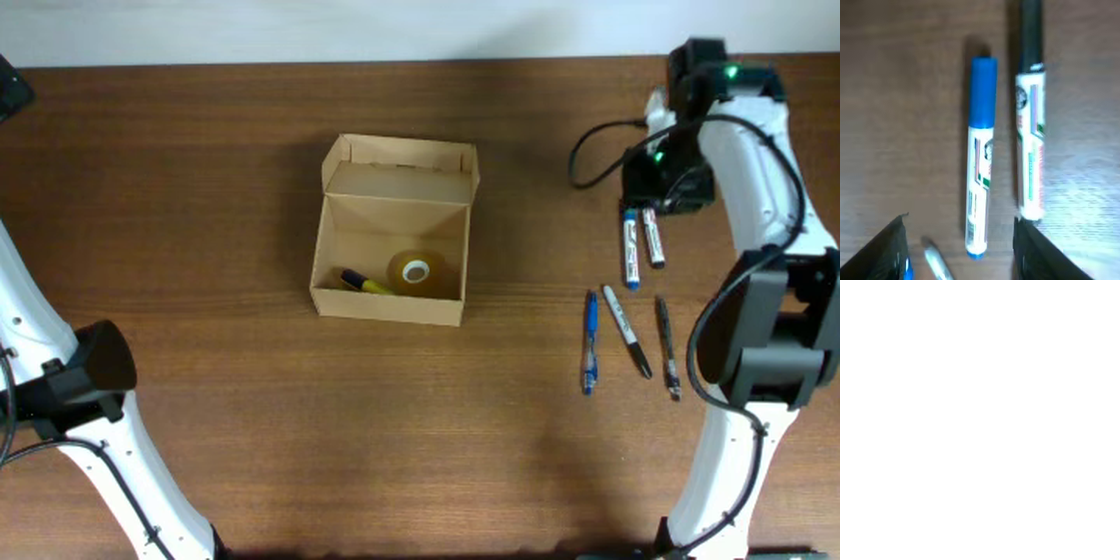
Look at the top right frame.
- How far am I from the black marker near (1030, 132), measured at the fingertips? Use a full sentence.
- The straight-line distance between the gripper tips and the black marker near (1030, 132) is 7.4 cm.
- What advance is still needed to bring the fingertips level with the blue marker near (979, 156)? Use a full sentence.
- Counting only the direction the gripper points, the blue marker near (979, 156) is ahead of the jaw tips by 6.1 cm.
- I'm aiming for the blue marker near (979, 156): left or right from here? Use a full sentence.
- Compared with the jaws, the blue marker near (979, 156) is off to the right.
